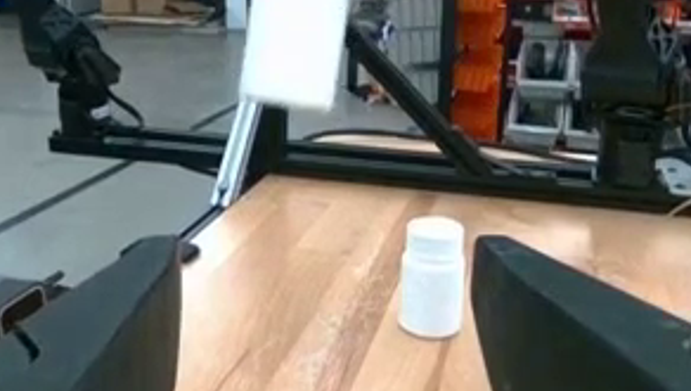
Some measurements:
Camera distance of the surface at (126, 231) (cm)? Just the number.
289.4
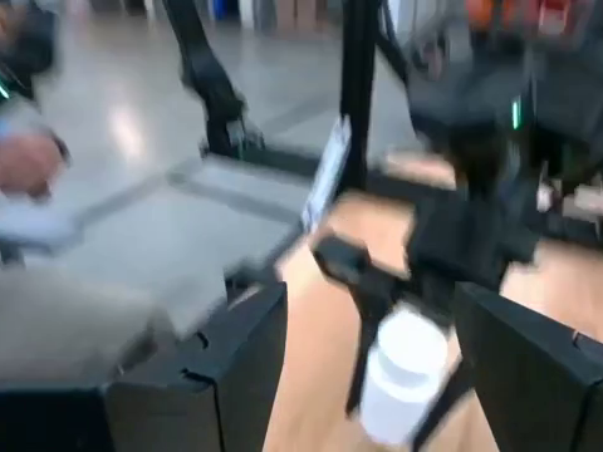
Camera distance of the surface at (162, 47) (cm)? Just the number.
551.6
